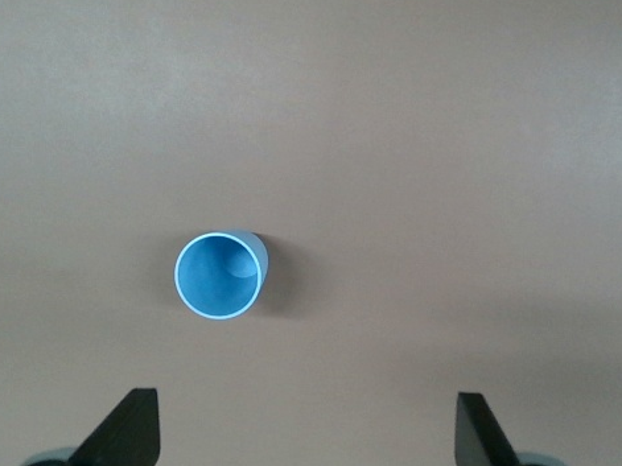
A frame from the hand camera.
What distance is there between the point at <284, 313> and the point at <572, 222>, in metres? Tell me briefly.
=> Approximately 0.327 m.
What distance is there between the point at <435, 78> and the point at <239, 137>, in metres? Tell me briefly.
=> Approximately 0.216 m.
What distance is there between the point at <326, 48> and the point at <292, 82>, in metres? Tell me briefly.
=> Approximately 0.051 m.
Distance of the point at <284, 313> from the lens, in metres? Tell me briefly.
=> Roughly 0.570 m.
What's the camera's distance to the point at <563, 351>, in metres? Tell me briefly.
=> The camera is 0.547 m from the point at <563, 351>.
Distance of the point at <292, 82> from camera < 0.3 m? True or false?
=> False
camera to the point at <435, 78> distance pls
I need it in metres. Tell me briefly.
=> Maybe 0.523 m.
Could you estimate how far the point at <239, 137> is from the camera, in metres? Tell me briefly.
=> Roughly 0.549 m from the viewpoint.
